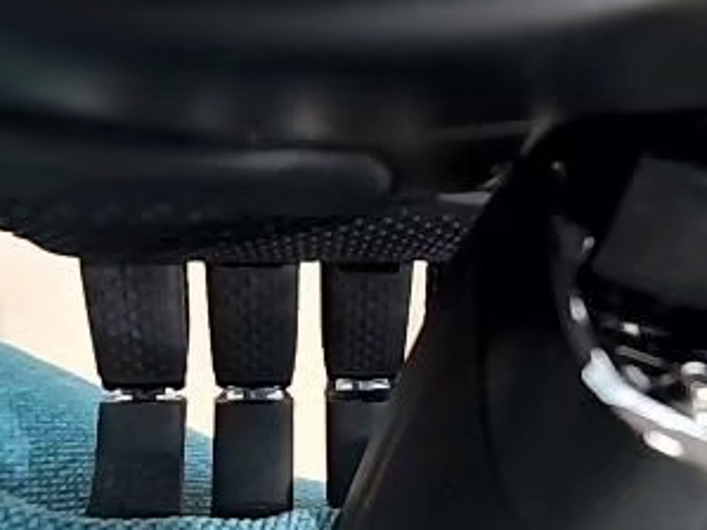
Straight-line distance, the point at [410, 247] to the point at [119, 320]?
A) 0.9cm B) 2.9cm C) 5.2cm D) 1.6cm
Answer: C) 5.2cm
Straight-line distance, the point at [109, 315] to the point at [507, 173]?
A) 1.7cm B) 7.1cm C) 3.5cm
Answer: B) 7.1cm
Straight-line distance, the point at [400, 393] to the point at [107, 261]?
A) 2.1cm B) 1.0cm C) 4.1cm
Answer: C) 4.1cm
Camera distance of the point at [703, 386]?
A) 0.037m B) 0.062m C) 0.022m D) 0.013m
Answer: B) 0.062m
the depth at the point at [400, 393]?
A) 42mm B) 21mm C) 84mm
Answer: C) 84mm
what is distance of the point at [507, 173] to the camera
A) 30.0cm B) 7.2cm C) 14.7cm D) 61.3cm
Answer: B) 7.2cm
